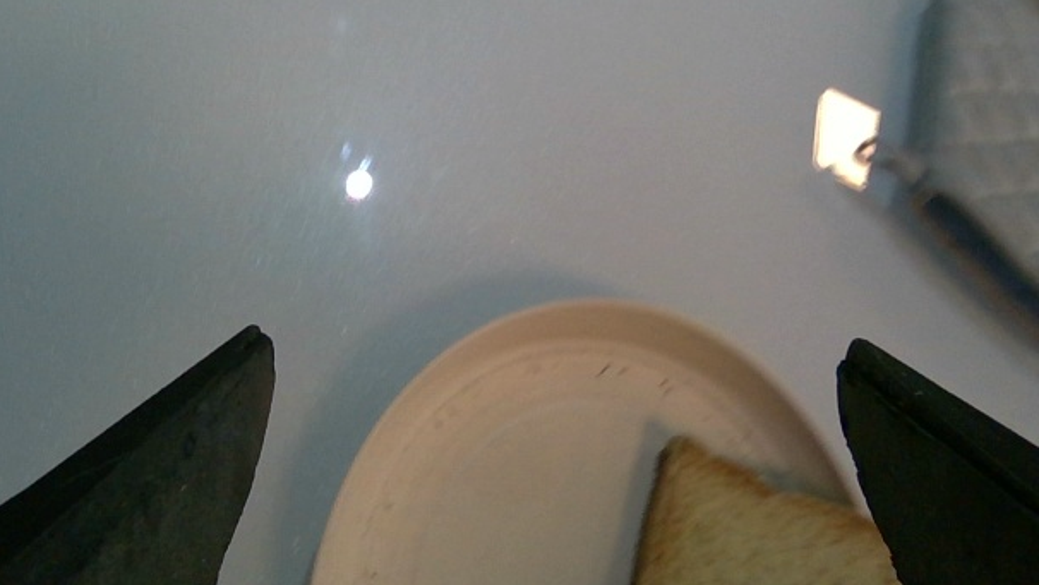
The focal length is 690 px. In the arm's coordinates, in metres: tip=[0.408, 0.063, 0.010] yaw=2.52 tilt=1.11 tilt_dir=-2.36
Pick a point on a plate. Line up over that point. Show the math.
Plate: pixel (491, 462)
Going straight down, the gripper lands at: (360, 509)
Error right in the picture ≈ 0.051 m
Error up in the picture ≈ 0.022 m
Picture right, in the arm's axes = (cos(yaw), sin(yaw)) = (cos(2.52), sin(2.52)) = (-0.813, 0.582)
Picture up, in the arm's axes = (-sin(yaw), cos(yaw)) = (-0.582, -0.813)
Move = error right × picture right + error up × picture up = 0.051 × (-0.813, 0.582) + 0.022 × (-0.582, -0.813) = (-0.054, 0.012) m
Target = tip + move = (0.408, 0.063) + (-0.054, 0.012) = (0.354, 0.075) m
Length of the move = √((-0.054)² + 0.012²) = 0.055 m
Lined up already (within 0.02 m)? 0.055 ≥ 0.02, so no
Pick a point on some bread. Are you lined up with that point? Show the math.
Bread: pixel (765, 546)
Going straight down, the gripper lands at: (360, 509)
Error right in the picture ≈ 0.147 m
Error up in the picture ≈ -0.006 m
Picture right, in the arm's axes = (cos(yaw), sin(yaw)) = (cos(2.52), sin(2.52)) = (-0.813, 0.582)
Picture up, in the arm's axes = (-sin(yaw), cos(yaw)) = (-0.582, -0.813)
Move = error right × picture right + error up × picture up = 0.147 × (-0.813, 0.582) + (-0.006) × (-0.582, -0.813) = (-0.116, 0.090) m
Target = tip + move = (0.408, 0.063) + (-0.116, 0.090) = (0.292, 0.153) m
Length of the move = √((-0.116)² + 0.090²) = 0.147 m
Lined up (within 0.02 m)? 0.147 ≥ 0.02, so no
